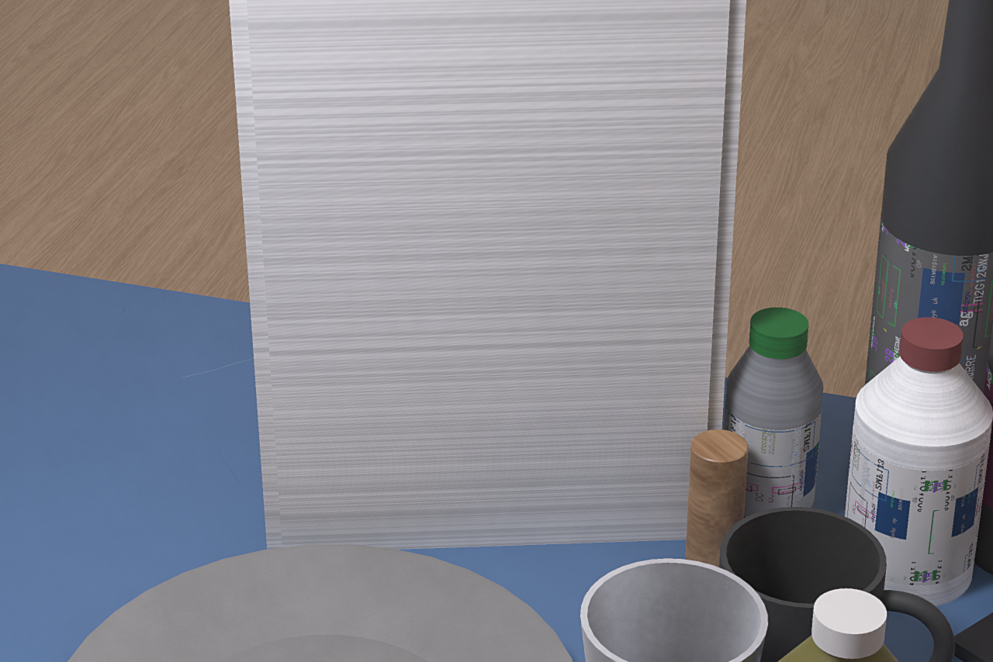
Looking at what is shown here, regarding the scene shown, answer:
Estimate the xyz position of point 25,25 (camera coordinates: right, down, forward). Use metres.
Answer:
(-0.658, -0.428, 3.284)

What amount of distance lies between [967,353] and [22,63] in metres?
2.159

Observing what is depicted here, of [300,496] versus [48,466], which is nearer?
[300,496]

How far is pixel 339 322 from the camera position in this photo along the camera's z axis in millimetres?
1174

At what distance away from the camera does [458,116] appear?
111.7 centimetres

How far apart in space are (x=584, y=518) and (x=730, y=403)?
0.099 meters

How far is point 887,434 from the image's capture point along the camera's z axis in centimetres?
116.0

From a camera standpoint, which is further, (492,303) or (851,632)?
(492,303)

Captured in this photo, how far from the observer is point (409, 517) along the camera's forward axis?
124.0 cm

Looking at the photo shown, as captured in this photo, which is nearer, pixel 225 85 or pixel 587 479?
pixel 587 479

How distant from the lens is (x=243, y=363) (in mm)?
1408

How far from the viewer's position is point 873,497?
46.56 inches

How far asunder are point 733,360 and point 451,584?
1371 millimetres

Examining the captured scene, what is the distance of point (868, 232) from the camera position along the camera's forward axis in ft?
9.098

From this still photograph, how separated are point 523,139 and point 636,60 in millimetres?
67

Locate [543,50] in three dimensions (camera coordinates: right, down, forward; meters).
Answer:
(0.022, -0.132, 1.101)

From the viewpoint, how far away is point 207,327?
56.78 inches
